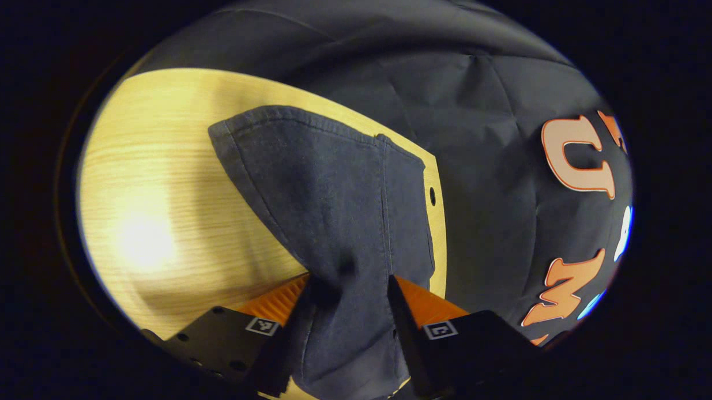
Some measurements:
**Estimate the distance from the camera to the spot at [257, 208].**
11.4 cm.

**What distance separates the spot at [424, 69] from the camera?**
46.6 cm.

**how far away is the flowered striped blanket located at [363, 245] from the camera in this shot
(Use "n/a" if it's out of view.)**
n/a

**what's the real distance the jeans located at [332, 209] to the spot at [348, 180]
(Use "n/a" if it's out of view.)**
4.4 cm.

